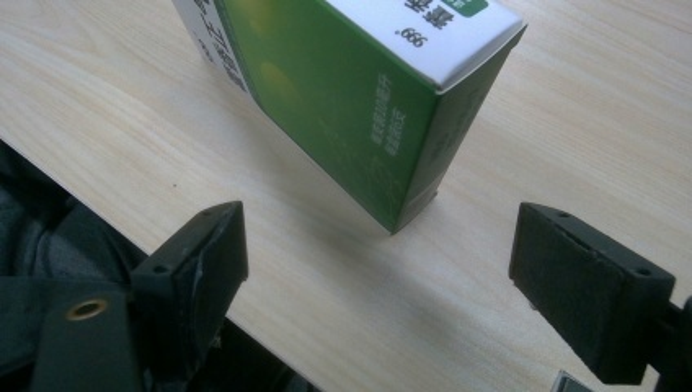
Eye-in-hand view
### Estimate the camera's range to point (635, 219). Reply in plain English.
151 mm or so.

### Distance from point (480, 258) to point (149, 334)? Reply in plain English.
~124 mm

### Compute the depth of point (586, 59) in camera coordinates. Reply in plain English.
About 183 mm from the camera.

